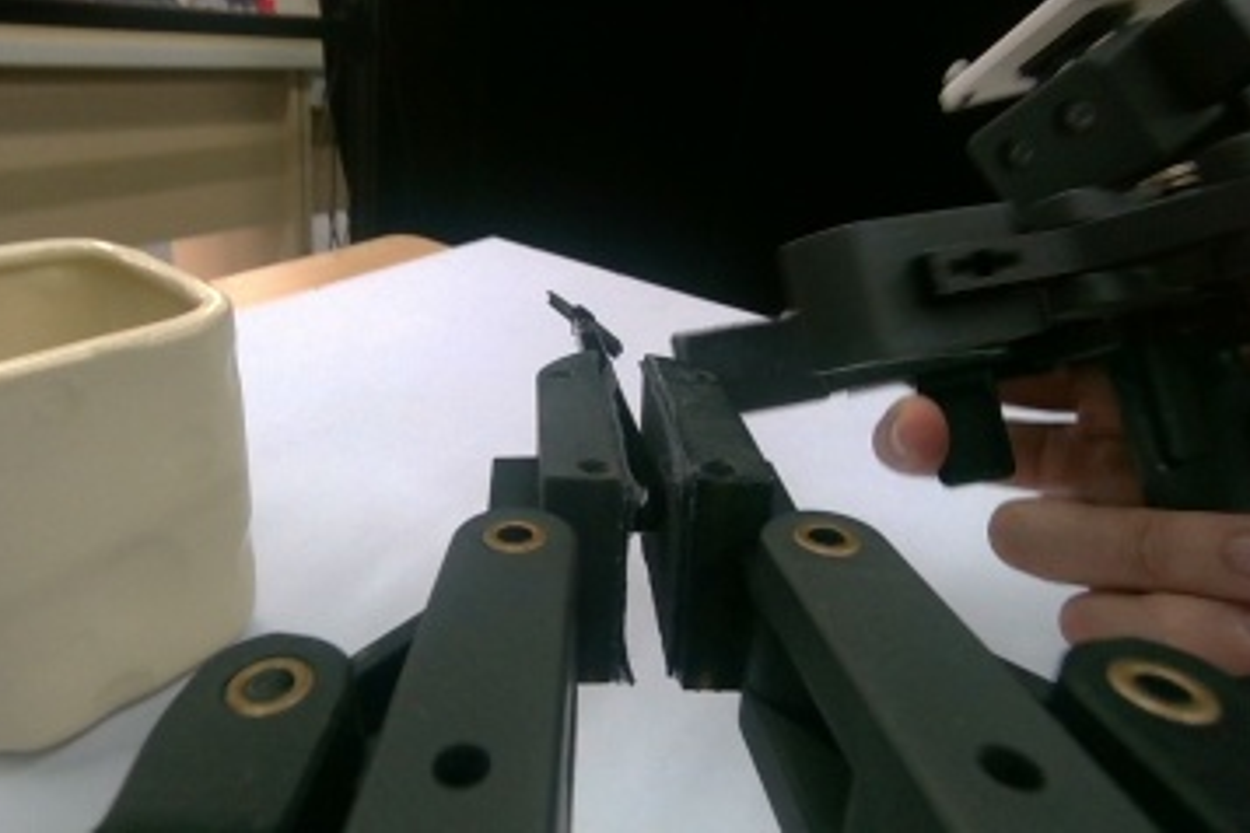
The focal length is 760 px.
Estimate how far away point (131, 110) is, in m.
1.460
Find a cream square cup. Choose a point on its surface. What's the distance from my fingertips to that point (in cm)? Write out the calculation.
Where the fingertips would meet: pixel (614, 426), depth ≈ 11.2 cm
Cream square cup: pixel (29, 439), depth ≈ 15.6 cm
Forward = object depth - fingertip depth = 15.6 - 11.2 = 4.4 cm
Right of the fingertips ≈ -11.6 cm
Down from the fingertips ≈ 0.3 cm
Total distance = sqrt(forward^2 + right^2 + down^2) = sqrt(4.4^2 + (-11.6)^2 + 0.3^2) = 12.4 cm
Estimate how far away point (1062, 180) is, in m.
0.177
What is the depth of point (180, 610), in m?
0.204
